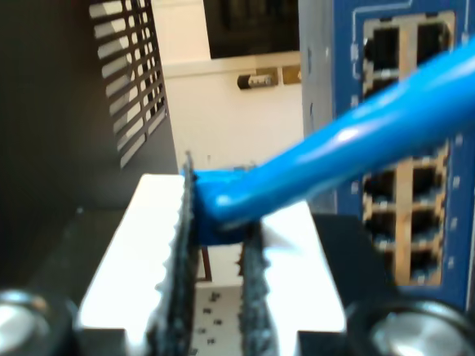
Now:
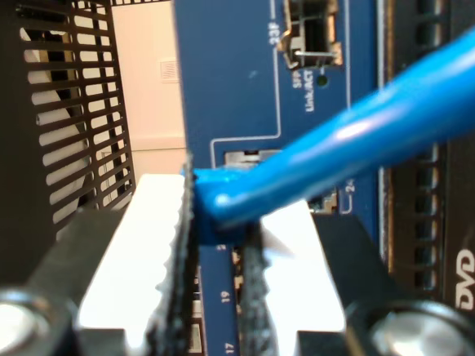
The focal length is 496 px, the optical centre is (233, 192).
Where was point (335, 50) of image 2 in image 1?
out of view
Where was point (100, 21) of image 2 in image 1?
out of view
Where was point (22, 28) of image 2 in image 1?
out of view
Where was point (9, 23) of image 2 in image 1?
out of view
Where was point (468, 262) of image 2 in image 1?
out of view
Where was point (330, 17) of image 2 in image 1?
out of view
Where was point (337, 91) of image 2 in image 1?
out of view
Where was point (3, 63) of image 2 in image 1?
out of view
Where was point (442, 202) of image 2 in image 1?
out of view
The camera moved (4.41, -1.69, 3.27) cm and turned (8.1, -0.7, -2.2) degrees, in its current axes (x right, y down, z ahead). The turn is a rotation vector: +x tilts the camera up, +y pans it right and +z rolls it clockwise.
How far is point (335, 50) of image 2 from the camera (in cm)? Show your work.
Match in image 1: out of view, so can't triangulate
Depth by eye ≈ 10.7 cm
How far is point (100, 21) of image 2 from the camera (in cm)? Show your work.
Match in image 1: out of view, so can't triangulate
Depth by eye ≈ 47.5 cm
